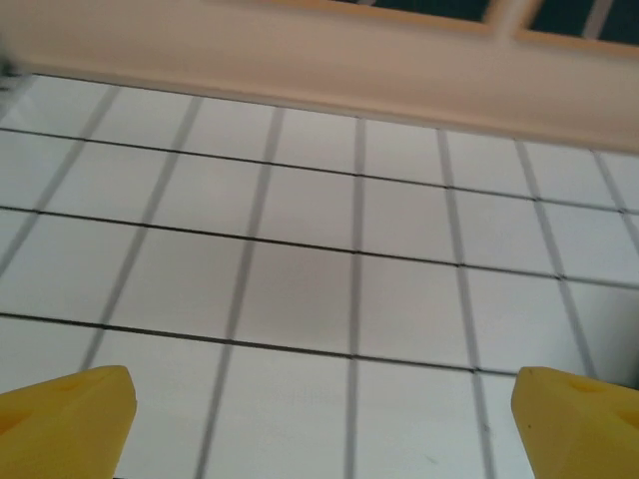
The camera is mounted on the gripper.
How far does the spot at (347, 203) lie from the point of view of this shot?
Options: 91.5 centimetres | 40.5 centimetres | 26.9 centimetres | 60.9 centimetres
40.5 centimetres

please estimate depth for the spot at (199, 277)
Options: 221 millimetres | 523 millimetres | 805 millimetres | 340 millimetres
340 millimetres

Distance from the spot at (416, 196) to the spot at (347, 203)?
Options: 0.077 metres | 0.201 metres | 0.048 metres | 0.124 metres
0.077 metres

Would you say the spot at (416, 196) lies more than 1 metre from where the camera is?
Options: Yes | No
No

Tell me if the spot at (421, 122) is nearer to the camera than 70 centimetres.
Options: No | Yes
Yes

